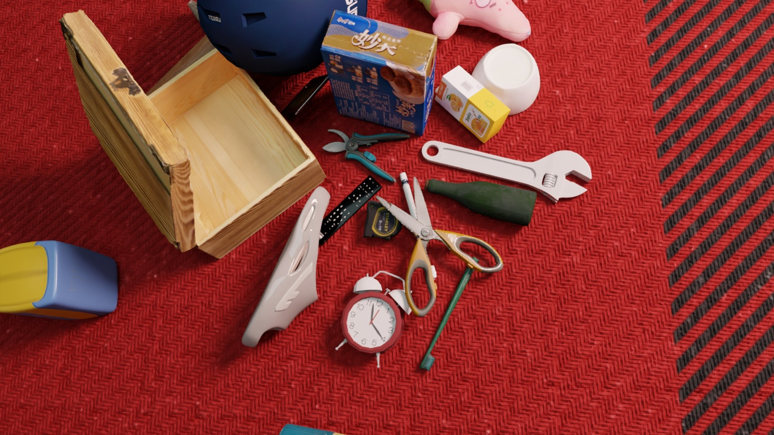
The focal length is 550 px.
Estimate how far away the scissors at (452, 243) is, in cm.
85.2
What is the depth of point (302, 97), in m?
0.915
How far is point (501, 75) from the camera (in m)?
0.888
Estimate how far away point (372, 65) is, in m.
0.828
